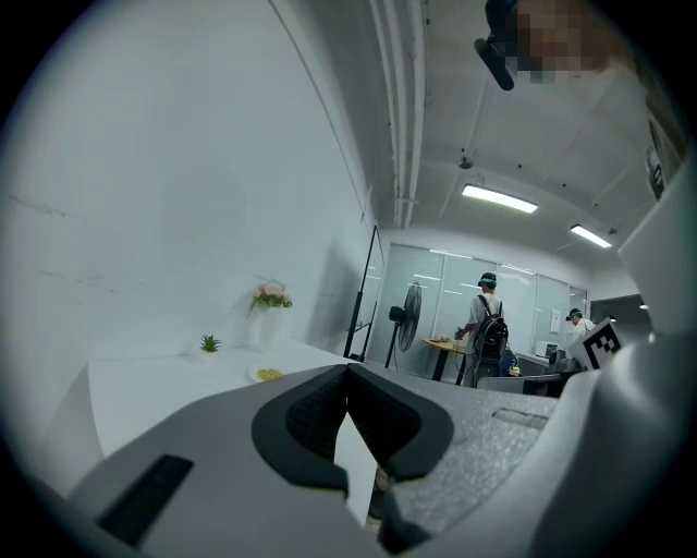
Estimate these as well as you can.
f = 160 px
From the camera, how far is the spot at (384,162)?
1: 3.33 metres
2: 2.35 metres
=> 2
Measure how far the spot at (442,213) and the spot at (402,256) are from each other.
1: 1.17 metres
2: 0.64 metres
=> 1
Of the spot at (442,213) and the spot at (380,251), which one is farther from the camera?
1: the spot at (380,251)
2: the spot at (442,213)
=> 2
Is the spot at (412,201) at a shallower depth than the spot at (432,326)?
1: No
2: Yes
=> 2
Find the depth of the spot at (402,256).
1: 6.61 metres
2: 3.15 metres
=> 2
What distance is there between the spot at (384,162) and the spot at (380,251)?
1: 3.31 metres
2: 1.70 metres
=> 2
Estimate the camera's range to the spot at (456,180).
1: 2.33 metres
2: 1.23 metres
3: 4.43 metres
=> 1
